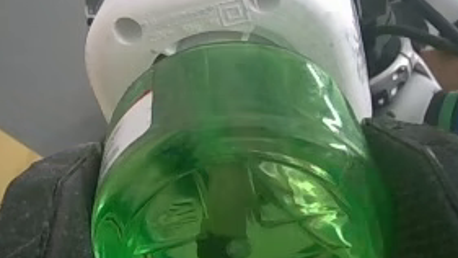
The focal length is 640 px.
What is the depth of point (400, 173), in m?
0.087
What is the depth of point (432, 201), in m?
0.076
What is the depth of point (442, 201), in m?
0.073
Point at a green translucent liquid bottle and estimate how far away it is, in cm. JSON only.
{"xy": [242, 214], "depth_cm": 9.1}
